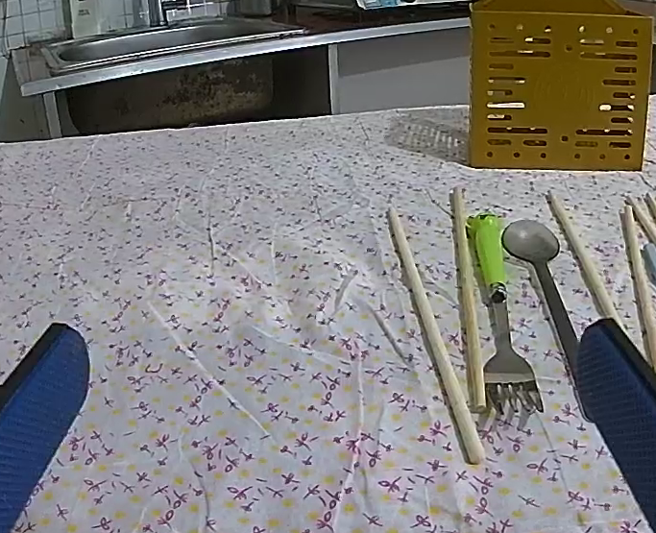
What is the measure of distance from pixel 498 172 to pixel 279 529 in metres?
0.35

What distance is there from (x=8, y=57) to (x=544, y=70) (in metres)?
1.37

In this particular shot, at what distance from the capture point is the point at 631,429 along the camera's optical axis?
0.09 metres

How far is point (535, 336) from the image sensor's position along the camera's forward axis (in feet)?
0.91

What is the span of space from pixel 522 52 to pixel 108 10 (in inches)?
50.28

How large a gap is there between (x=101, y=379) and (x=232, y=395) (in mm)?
64

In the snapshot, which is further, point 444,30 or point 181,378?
point 444,30

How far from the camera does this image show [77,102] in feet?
3.43

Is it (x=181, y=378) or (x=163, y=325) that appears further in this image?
(x=163, y=325)

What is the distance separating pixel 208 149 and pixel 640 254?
0.38m

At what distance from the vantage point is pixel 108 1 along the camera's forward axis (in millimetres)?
1343

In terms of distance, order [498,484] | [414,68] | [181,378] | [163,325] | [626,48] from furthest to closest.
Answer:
[414,68] → [626,48] → [163,325] → [181,378] → [498,484]

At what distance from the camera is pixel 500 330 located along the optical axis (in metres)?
0.28

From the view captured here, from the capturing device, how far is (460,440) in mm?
224

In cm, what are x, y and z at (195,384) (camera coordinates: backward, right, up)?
(-26.1, -5.9, -5.4)

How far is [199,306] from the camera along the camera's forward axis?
0.31 meters

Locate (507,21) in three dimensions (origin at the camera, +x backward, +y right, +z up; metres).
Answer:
(-0.411, 0.139, 0.183)

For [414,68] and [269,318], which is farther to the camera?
[414,68]

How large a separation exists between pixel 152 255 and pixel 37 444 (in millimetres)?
283

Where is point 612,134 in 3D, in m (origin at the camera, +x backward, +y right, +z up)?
(-0.434, 0.231, 0.099)

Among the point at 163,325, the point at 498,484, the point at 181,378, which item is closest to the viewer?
the point at 498,484

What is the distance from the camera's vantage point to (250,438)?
0.759ft

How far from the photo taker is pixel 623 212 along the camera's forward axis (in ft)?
1.24
